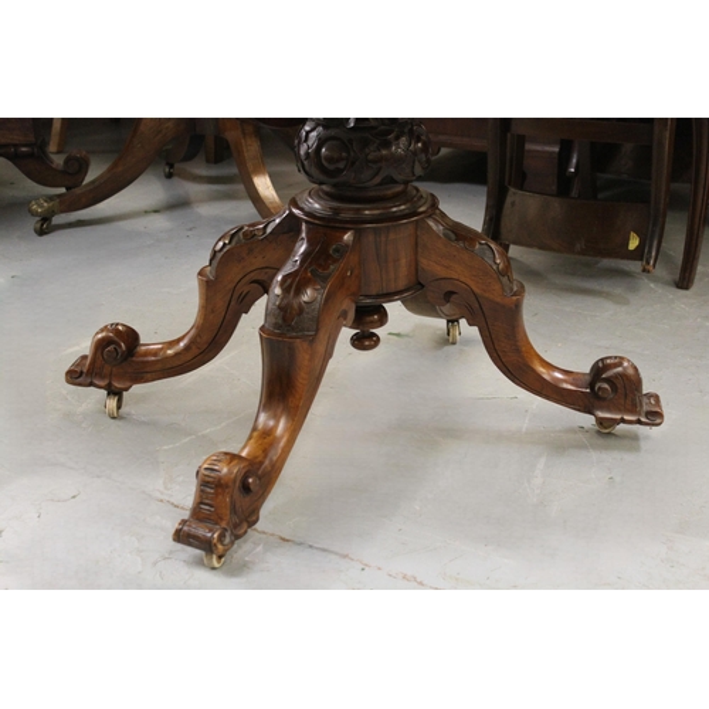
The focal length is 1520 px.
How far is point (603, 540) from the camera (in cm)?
180.0
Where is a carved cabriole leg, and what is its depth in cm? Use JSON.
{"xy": [284, 386], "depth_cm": 181.0}
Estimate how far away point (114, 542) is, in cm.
180.0
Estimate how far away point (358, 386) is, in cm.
217.1
